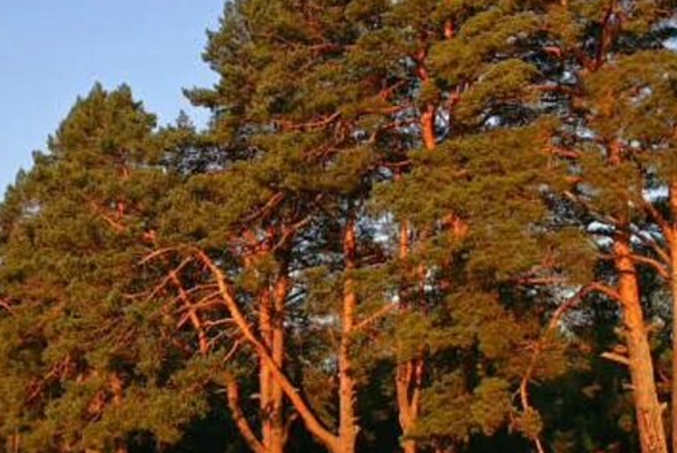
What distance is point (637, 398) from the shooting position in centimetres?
2187

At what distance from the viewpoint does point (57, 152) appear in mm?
40668

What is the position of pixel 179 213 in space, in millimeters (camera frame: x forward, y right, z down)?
(27387, -4236, -355)

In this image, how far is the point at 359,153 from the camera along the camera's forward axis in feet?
80.6

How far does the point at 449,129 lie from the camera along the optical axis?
25004 millimetres

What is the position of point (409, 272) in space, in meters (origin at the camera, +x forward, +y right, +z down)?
(23.39, 1.56, 1.03)

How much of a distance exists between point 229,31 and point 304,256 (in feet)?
22.3

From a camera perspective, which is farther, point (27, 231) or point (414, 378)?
point (27, 231)

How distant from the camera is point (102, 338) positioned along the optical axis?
31998 millimetres

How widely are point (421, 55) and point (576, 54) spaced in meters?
3.81

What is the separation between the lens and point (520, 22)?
21123mm

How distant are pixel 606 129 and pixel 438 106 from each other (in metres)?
5.62

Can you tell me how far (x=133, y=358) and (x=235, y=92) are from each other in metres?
9.67

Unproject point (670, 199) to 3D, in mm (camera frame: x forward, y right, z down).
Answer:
(20855, 6483, -519)

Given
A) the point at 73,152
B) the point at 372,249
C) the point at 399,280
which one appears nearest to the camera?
the point at 399,280

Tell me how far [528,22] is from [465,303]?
236 inches

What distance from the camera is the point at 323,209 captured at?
1120 inches

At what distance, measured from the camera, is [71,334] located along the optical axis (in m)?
32.9

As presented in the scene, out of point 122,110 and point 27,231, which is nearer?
point 122,110

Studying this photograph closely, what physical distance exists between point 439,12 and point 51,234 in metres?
15.6

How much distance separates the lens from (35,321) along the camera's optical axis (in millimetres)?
40153

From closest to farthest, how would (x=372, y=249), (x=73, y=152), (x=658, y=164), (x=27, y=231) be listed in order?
(x=658, y=164)
(x=372, y=249)
(x=73, y=152)
(x=27, y=231)
